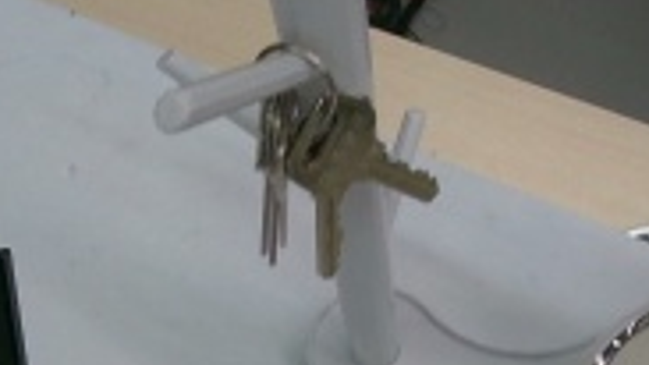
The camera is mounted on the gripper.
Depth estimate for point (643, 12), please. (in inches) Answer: The camera is 52.1 in from point (643, 12).
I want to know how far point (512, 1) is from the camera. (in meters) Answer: I'd estimate 1.374 m.
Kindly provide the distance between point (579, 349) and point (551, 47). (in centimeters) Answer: The distance is about 107.3 cm.
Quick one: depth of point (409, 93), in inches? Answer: Maybe 16.6 in.
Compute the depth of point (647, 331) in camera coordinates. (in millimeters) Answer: 230 mm or so.
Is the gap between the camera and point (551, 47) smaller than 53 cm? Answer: No
